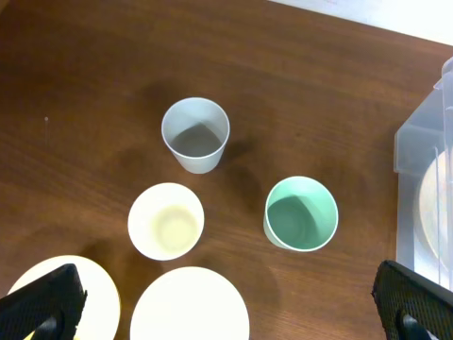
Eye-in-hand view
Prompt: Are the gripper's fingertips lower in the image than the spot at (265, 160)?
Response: Yes.

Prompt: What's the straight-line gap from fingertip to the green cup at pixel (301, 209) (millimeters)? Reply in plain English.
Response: The green cup at pixel (301, 209) lies roughly 307 millimeters from the fingertips.

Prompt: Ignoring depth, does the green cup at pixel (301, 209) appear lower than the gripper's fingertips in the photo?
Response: No.

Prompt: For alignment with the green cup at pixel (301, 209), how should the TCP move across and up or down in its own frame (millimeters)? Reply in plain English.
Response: To line the gripper up with the green cup at pixel (301, 209) in its own frame, it should move 88 millimeters right and 142 millimeters down.

